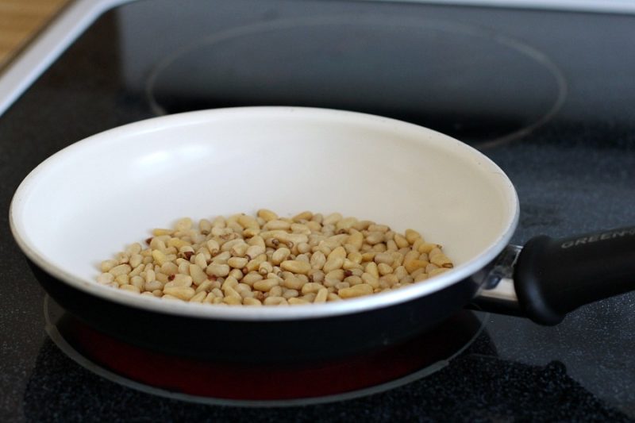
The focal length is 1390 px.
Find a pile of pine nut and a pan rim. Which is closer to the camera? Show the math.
Pile of pine nut: at (273, 261), depth ~ 64.5 cm
Pan rim: at (259, 313), depth ~ 52.5 cm
Depths: 52.5 < 64.5
Closer: pan rim
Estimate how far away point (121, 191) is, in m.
0.68
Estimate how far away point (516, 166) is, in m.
0.79
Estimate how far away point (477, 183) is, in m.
0.64
